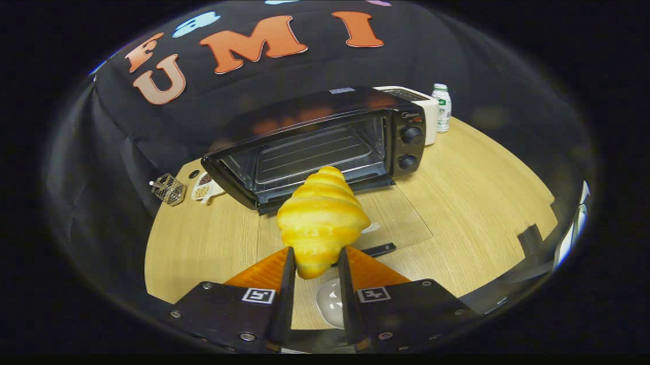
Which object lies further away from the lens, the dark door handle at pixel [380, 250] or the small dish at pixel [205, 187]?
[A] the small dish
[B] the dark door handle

A

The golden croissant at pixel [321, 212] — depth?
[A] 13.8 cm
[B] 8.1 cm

A

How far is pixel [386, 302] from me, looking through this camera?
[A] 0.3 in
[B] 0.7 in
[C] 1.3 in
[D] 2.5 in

D

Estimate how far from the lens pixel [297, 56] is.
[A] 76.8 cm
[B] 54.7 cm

B

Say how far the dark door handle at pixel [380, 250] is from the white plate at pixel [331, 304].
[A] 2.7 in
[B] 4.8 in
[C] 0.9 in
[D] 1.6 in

B

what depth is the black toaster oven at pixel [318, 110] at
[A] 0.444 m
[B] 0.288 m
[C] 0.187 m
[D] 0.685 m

B

